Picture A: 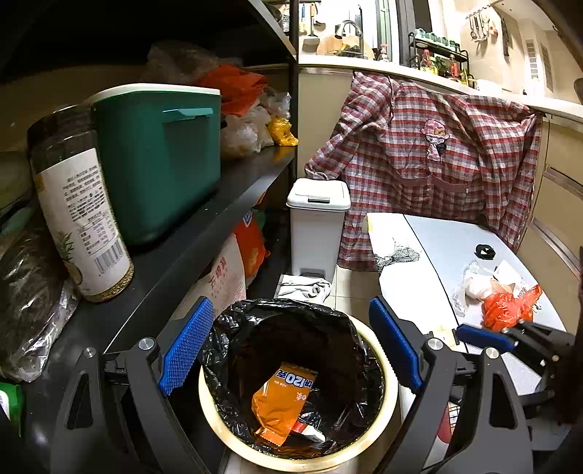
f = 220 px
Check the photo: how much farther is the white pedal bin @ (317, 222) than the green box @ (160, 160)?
About 0.506 m.
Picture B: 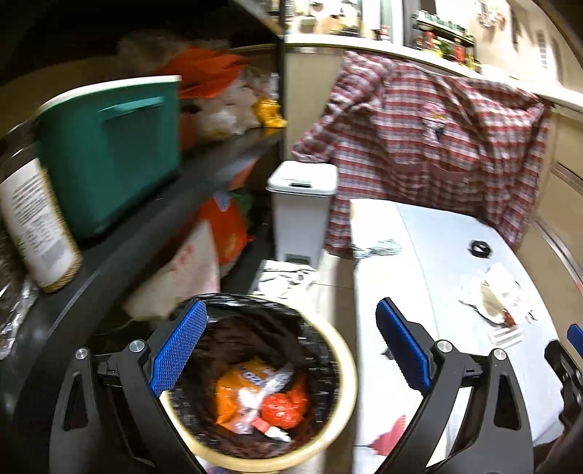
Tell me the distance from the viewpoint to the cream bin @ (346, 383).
About 0.243 m from the camera.
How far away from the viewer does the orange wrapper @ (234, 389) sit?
Around 0.377 m.
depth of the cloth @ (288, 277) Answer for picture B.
0.765 m, roughly.
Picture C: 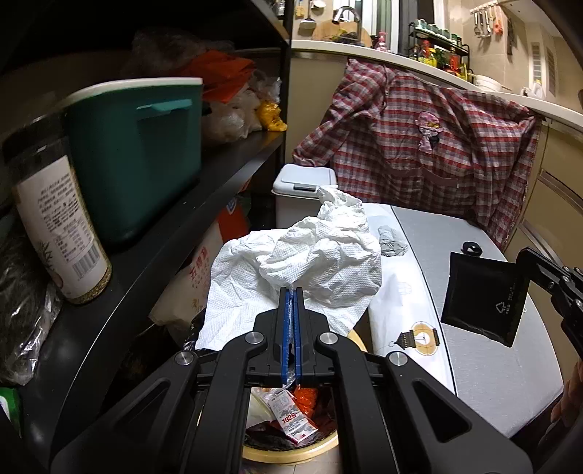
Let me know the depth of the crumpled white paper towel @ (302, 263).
Somewhere near 0.116 m.
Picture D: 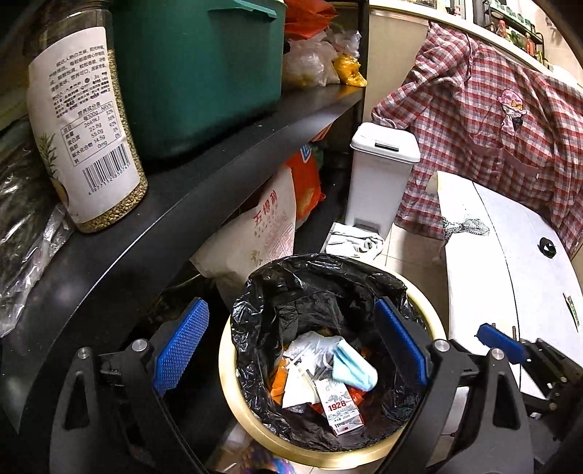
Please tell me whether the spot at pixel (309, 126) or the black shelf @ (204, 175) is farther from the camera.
The spot at pixel (309, 126).
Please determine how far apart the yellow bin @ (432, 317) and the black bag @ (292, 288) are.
Around 0.193 m.
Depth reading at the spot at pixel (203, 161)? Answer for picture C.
Looks like 0.416 m.
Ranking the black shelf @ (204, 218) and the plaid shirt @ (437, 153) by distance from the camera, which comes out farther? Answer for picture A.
Farther: the plaid shirt
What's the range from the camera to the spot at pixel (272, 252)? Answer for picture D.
About 0.380 m.
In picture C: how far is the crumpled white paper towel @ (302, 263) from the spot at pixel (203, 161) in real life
Somewhere around 0.392 m.
